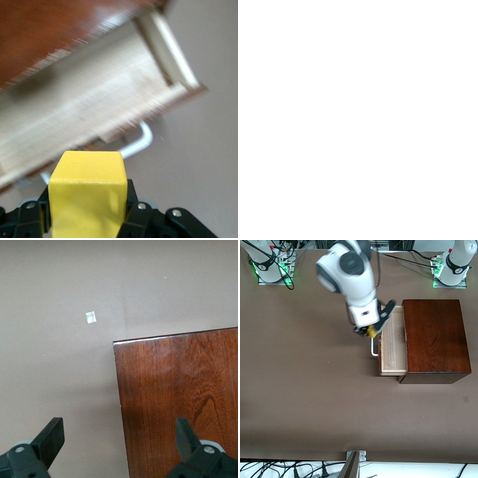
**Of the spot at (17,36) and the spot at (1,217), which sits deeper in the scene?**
Probably the spot at (17,36).

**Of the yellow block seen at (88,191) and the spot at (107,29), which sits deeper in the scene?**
Probably the spot at (107,29).

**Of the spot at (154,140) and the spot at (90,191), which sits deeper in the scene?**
Probably the spot at (154,140).

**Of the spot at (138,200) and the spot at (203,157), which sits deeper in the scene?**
Probably the spot at (203,157).

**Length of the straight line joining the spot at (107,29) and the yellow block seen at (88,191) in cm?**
They're about 17.3 cm apart.

